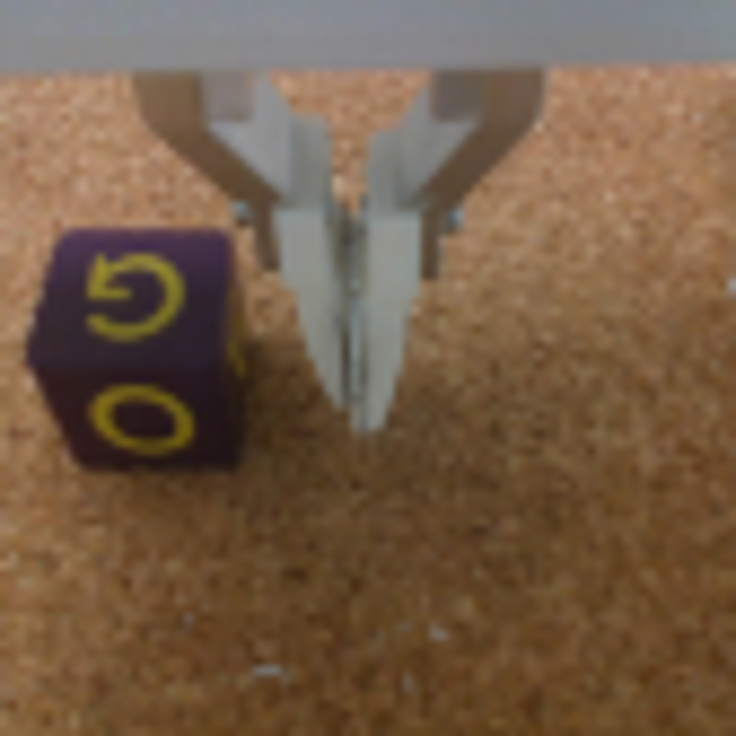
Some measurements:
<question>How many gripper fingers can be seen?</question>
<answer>Two fingers</answer>
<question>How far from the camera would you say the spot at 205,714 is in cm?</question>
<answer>16.2cm</answer>
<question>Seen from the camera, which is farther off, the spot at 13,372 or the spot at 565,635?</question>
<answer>The spot at 13,372</answer>
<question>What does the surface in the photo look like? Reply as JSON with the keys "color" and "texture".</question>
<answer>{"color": "brown", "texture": "speckled, like cork"}</answer>
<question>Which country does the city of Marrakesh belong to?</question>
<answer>Marrakesh is in Morocco.</answer>
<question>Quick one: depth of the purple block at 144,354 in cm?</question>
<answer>16.3cm</answer>
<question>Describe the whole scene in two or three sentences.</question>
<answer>A dark purple cube with yellow markings sits on a speckled brown surface that looks like cork. To the right of it, a gripper with two pale, tapered fingers reaches down from the top of the view, with its fingertips close together. A few small whitish specks are scattered on the surface.</answer>
